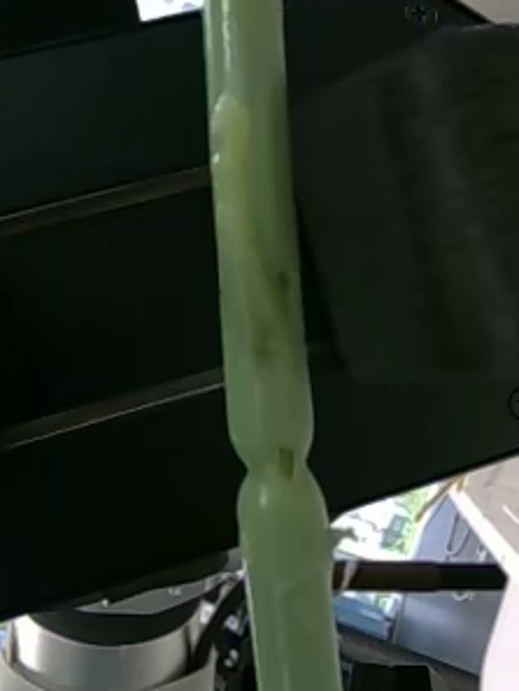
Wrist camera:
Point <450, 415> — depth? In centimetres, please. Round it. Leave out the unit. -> 11
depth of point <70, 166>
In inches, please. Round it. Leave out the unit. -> 4
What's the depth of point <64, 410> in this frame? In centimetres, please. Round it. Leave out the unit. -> 11
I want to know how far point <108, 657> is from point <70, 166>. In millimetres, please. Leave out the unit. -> 239
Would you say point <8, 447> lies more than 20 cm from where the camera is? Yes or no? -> no
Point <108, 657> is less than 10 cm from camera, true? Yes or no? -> no
